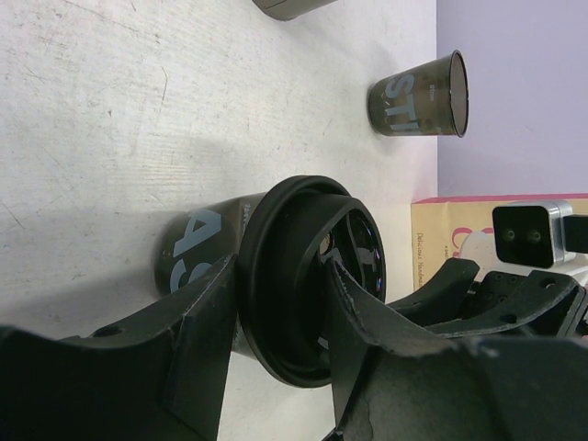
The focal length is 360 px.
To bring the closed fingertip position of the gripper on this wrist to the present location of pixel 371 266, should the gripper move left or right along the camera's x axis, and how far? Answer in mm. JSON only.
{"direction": "right", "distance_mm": 43}

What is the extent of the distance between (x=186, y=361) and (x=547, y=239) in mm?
237

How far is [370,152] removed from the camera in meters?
0.420

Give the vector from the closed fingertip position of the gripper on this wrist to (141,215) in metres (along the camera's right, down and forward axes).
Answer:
(-0.075, -0.022, 0.043)

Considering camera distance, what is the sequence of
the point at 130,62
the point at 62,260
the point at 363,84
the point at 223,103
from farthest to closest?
the point at 363,84 → the point at 223,103 → the point at 130,62 → the point at 62,260

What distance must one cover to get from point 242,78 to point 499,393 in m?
0.254

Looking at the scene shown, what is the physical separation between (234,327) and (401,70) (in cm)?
47.8

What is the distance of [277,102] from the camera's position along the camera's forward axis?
0.280 metres

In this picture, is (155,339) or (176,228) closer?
(155,339)

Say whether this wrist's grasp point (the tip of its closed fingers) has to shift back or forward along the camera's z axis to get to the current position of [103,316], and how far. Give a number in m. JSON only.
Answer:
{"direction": "forward", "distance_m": 0.027}

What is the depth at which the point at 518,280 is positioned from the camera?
21.4 cm

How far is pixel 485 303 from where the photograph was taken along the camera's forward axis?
0.223 metres

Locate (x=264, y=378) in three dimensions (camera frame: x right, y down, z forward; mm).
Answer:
(-21, 117, 275)

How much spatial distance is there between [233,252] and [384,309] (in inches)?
3.33

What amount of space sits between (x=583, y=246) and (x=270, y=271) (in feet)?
0.675

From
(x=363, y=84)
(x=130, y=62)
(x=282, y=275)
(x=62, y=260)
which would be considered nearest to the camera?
(x=282, y=275)

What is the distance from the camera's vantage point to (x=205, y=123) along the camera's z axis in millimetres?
225

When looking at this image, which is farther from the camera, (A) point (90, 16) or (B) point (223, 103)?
(B) point (223, 103)

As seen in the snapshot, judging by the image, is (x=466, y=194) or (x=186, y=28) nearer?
(x=186, y=28)

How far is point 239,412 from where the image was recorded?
0.254 m

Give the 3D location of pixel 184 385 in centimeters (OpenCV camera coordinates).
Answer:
(-2.2, 3.4, 7.5)

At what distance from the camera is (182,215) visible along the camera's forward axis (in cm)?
21.2

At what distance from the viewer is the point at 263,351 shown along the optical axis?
0.436 ft

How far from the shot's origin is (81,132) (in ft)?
0.546

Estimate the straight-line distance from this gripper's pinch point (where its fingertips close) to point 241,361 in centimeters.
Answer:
13.5

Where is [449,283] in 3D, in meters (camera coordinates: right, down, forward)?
(0.102, 0.038, 0.234)

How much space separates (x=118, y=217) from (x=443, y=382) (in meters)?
0.180
